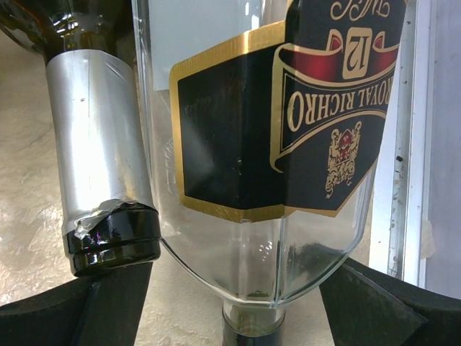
After mirroring the image top-to-bottom, on which side of the gripper, right or left, would the bottle @ (x=78, y=32) sit?
Answer: left
If you tore the picture into two strips with a vertical tear separating the bottle @ (x=78, y=32) from the label @ (x=282, y=94), which strip would the label @ (x=282, y=94) be on, the right or left strip?
Answer: right
